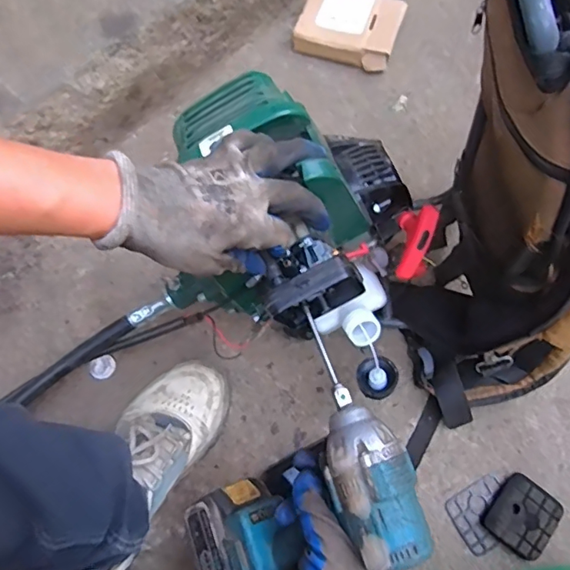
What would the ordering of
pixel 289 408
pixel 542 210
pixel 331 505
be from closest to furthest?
pixel 542 210 → pixel 331 505 → pixel 289 408

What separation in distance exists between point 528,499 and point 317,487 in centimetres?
33.9

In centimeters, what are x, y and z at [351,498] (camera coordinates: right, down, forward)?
(5.0, 16.1, 38.1)

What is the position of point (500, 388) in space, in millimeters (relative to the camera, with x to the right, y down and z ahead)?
(270, 129, 624)

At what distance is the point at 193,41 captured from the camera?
30.47 inches

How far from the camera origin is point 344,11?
0.813 meters

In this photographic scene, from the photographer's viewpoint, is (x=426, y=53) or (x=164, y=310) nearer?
(x=164, y=310)

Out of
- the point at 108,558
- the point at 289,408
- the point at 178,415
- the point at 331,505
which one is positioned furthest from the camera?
the point at 289,408

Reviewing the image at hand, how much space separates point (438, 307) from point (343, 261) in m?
0.264

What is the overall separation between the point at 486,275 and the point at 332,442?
0.283 meters

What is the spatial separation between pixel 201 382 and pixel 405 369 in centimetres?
26.4

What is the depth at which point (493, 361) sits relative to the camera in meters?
0.606

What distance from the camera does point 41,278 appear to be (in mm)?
733

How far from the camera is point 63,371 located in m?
0.623

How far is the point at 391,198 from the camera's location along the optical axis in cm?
49.7

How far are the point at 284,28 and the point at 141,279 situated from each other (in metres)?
0.484

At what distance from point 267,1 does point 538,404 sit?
71.8cm

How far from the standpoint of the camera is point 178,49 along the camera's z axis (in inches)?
30.12

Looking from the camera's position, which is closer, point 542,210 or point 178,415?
point 542,210

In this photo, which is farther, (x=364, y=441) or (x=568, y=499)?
(x=568, y=499)

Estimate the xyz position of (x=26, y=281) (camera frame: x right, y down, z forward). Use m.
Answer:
(-0.351, -0.005, 0.731)

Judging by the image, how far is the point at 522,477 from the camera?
61.3cm

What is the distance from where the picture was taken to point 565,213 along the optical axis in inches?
13.94
